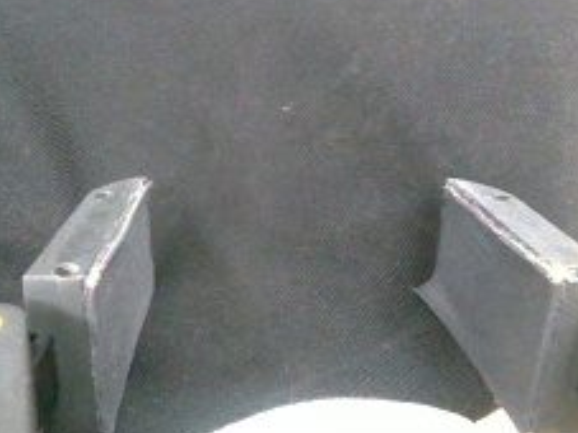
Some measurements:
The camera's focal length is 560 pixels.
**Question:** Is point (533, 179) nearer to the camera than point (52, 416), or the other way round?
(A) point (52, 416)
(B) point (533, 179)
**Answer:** A

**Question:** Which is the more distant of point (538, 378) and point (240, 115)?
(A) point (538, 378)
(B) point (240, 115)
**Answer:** B

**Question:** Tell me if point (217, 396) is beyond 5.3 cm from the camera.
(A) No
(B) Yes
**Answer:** B

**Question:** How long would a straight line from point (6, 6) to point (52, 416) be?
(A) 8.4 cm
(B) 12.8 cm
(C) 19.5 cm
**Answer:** B

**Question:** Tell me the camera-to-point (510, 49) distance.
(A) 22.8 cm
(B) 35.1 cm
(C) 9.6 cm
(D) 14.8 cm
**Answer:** D

